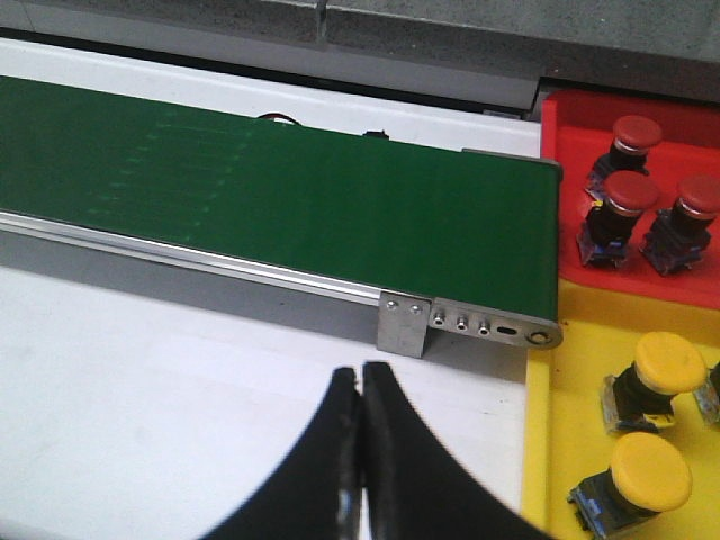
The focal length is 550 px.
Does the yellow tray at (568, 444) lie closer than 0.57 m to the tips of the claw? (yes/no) Yes
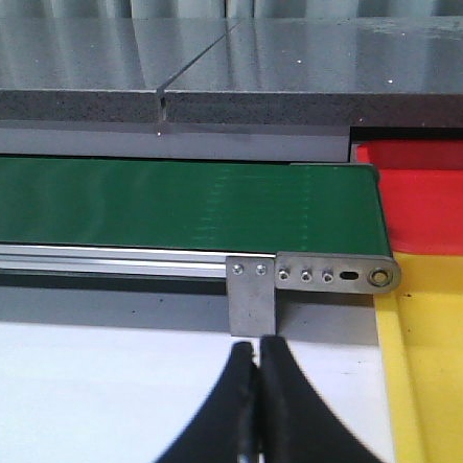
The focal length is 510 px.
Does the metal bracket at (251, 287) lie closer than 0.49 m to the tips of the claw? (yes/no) Yes
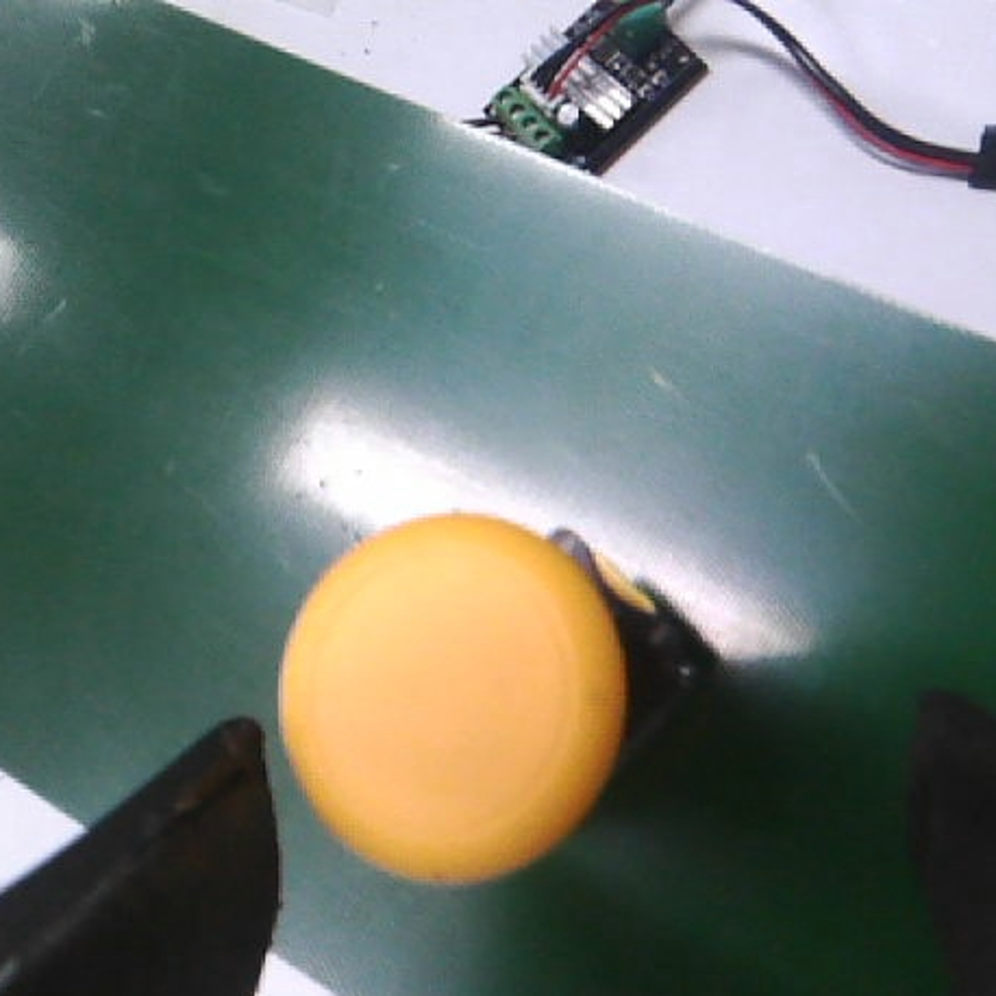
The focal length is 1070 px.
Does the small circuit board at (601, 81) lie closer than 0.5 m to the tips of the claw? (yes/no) Yes
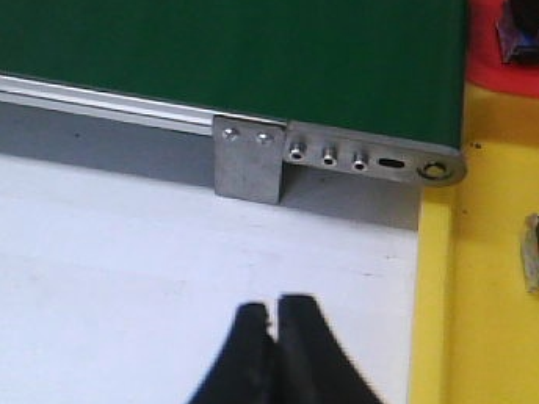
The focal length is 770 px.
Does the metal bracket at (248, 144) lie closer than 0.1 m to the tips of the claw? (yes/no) No
